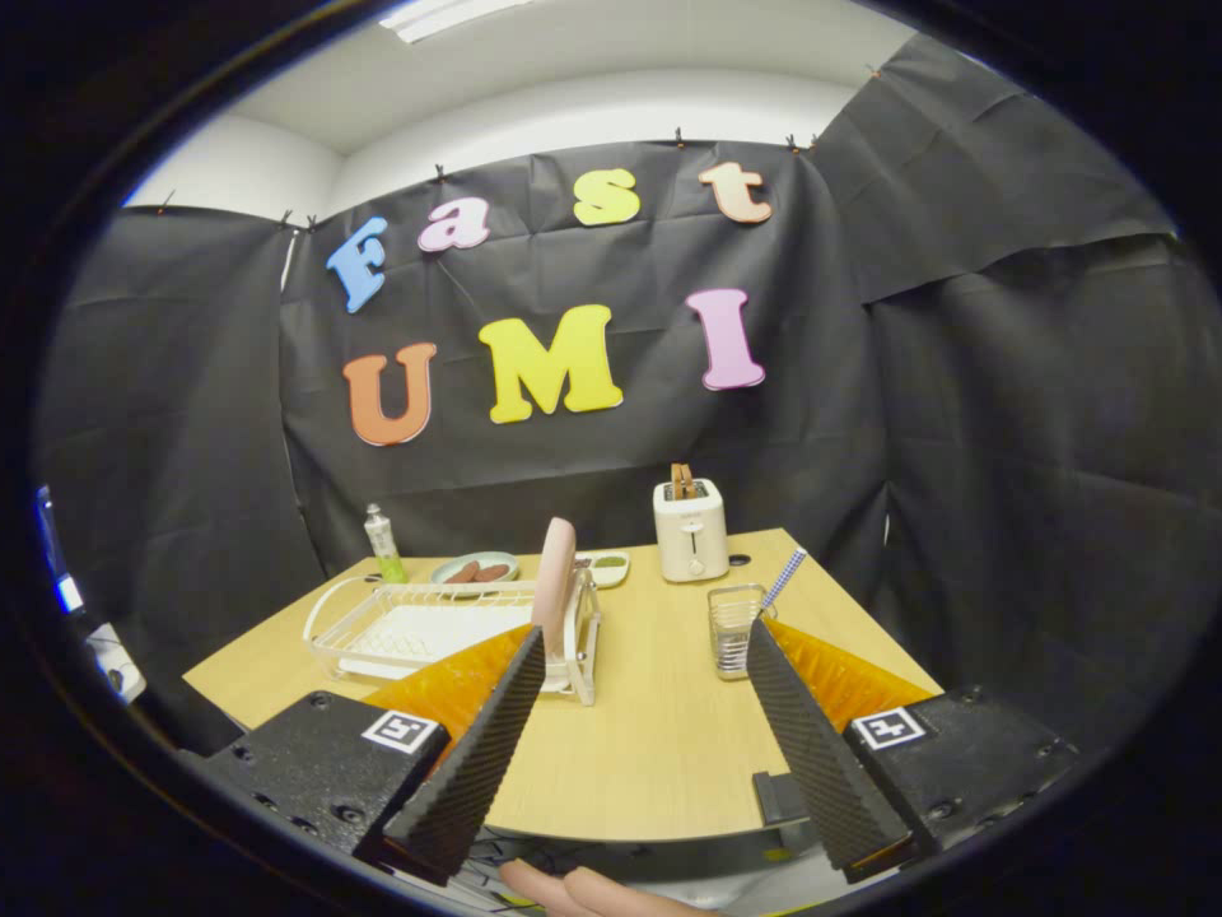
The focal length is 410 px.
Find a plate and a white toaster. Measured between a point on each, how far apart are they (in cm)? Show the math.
Plate: pixel (486, 558), depth ≈ 89.3 cm
White toaster: pixel (690, 520), depth ≈ 69.2 cm
Offset across the image ≈ 47.2 cm
Depth offset = 89.3 - 69.2 = 20.1 cm
Total distance = sqrt(offset across the image^2 + depth offset^2) = sqrt(47.2^2 + 20.1^2) = 51.3 cm
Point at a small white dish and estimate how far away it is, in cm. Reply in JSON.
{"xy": [611, 562], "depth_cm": 82.2}
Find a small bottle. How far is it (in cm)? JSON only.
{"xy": [378, 526], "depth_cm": 73.4}
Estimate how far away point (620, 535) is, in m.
1.049
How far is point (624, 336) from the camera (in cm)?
98.9
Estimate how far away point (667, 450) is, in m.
1.027
